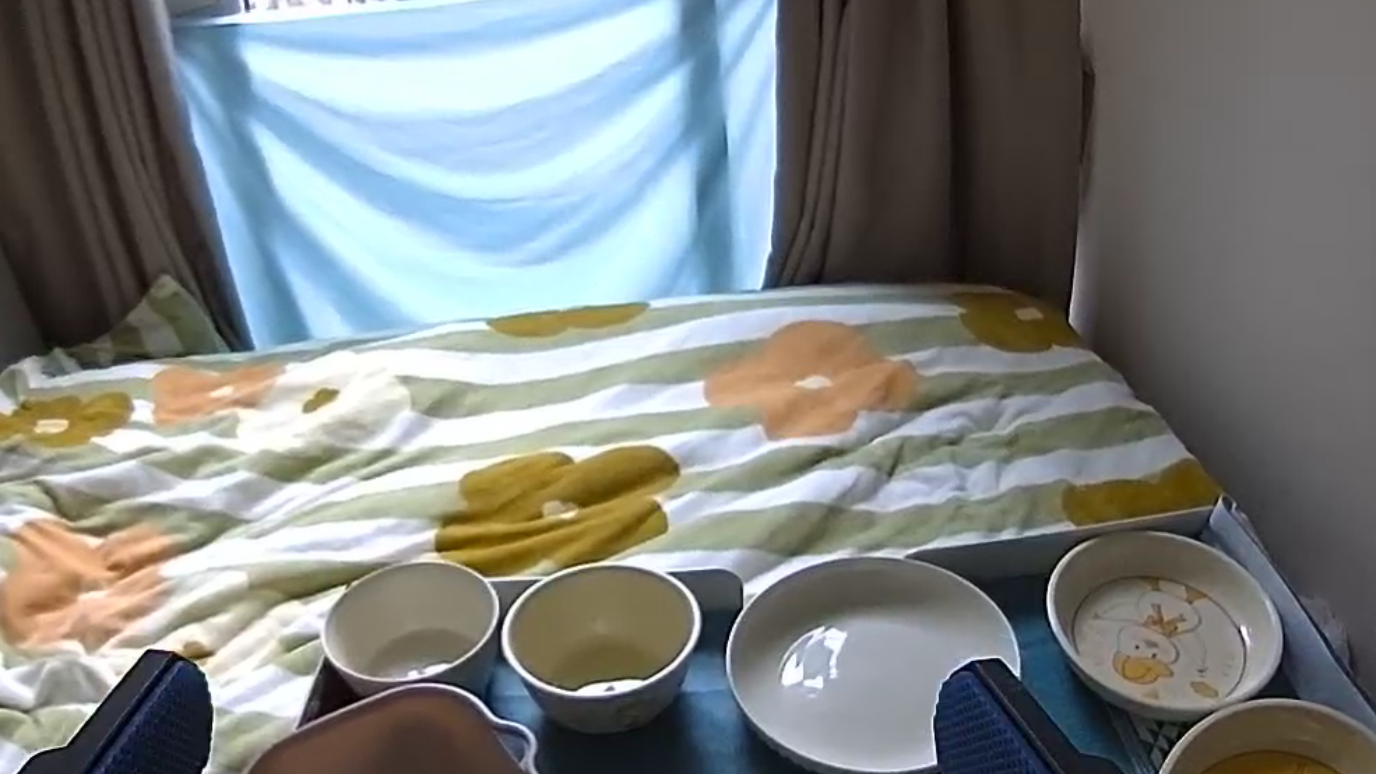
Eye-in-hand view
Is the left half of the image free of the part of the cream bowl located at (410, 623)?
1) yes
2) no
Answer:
2
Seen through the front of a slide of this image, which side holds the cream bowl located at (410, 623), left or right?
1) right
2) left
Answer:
2
